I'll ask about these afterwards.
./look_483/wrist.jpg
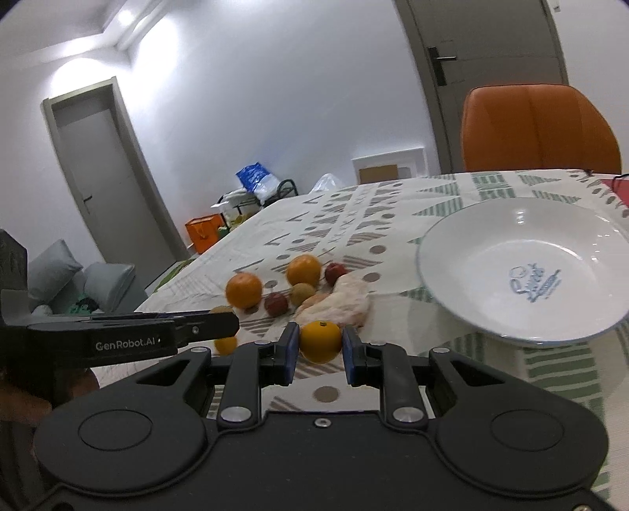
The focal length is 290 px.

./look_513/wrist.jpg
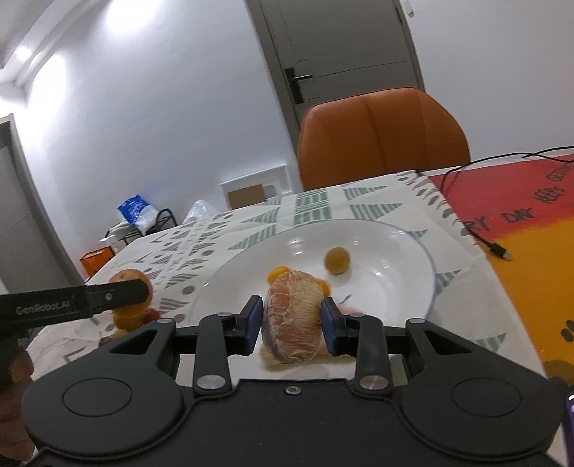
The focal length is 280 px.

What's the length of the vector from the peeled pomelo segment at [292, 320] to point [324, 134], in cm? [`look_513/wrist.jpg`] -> The distance separating the peeled pomelo segment at [292, 320] and point [324, 134] is roughly 64.8 cm.
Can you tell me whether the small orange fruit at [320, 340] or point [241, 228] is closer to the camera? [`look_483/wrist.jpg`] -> Comparing how far the small orange fruit at [320, 340] and point [241, 228] are from the camera, the nearer is the small orange fruit at [320, 340].
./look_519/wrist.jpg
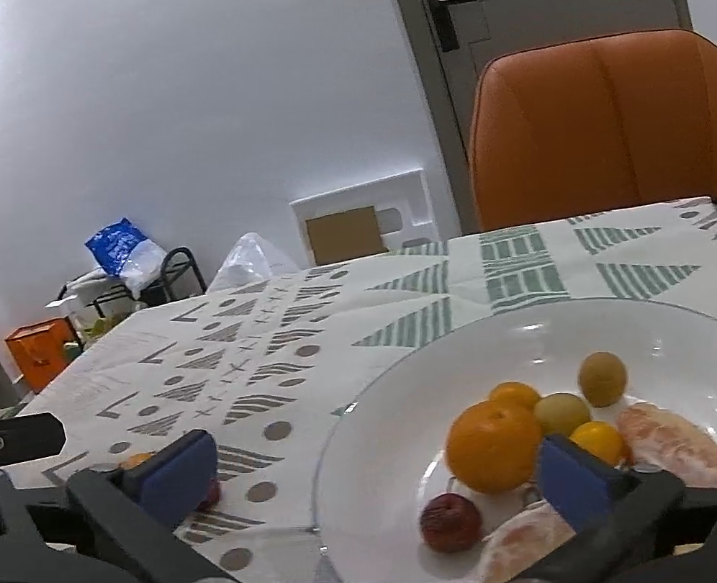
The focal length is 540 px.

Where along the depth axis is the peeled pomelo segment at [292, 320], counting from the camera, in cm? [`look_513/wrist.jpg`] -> From where the picture was taken, the peeled pomelo segment at [292, 320] is about 11.7 cm away.
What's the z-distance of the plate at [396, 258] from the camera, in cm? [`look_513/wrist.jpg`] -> The z-distance from the camera to the plate at [396, 258] is 23.0 cm.
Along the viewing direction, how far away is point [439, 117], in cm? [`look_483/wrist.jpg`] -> Point [439, 117] sits 140.8 cm from the camera.
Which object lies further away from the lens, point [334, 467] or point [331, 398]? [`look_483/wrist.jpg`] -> Given point [334, 467] and point [331, 398], the farther one from the lens is point [331, 398].
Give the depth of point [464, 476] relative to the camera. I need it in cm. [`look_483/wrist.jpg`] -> Looking through the camera, point [464, 476] is about 3.6 cm away.
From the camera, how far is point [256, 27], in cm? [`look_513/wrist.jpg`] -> From the lens, point [256, 27] is about 131.7 cm away.
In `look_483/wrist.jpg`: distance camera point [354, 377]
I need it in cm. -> Point [354, 377] is at a depth of 9.4 cm.
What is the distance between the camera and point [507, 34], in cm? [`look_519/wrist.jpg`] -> The photo places point [507, 34] at a depth of 143.5 cm.
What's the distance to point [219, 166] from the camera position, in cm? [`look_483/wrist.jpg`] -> The distance between the camera and point [219, 166] comes out to 219.9 cm.
